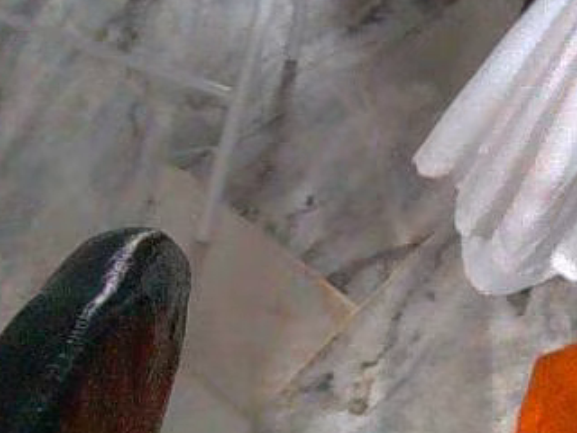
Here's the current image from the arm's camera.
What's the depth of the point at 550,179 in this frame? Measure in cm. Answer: 65.1cm.
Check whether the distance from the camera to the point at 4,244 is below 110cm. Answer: Yep.
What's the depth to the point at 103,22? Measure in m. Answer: 1.140m.
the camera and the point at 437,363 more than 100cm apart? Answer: Nope.
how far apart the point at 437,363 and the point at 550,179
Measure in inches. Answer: 12.0in.
